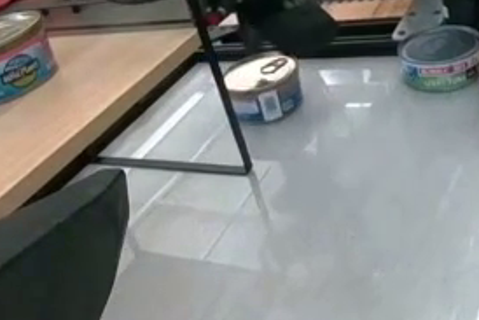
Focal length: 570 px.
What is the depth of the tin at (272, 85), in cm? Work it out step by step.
Real span ≈ 7.5 cm
Endpoints: (231, 99), (299, 76)
Span in pixels = √((299 − 231)² + (99 − 76)²) = 72 px
Distance from the camera = focal length × real span ÷ span in pixels = 570 × 7.5 ÷ 72 = 59.4 cm
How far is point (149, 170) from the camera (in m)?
0.57
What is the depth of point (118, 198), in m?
0.10
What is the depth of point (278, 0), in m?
0.53
